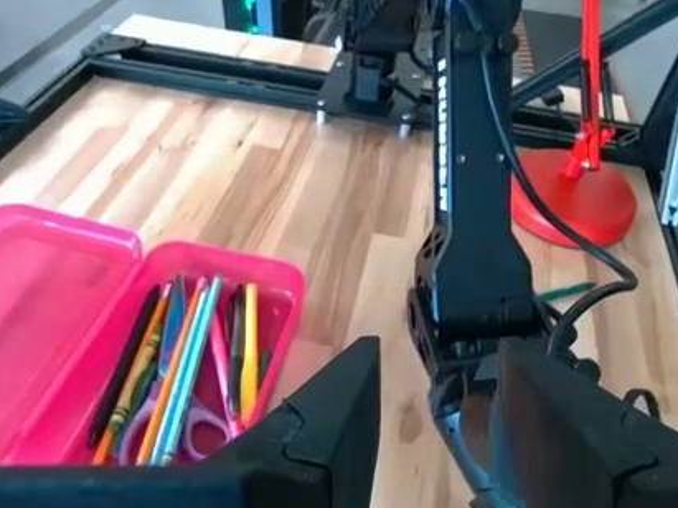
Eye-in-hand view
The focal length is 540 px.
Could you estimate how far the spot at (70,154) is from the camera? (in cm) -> 62.7
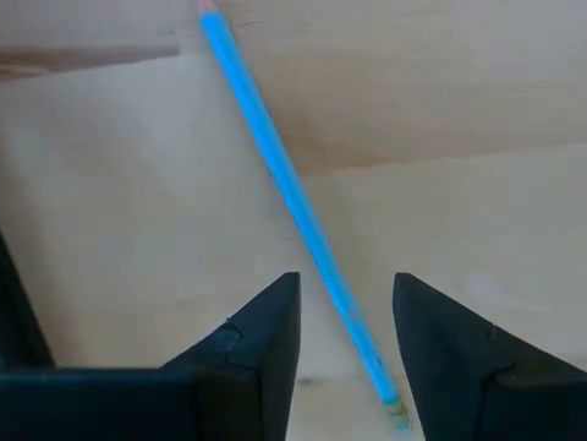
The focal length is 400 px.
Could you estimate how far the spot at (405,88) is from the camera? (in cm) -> 13.3
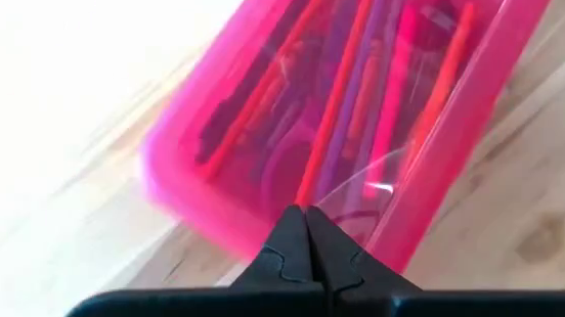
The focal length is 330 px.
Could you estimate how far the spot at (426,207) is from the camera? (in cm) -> 14.5
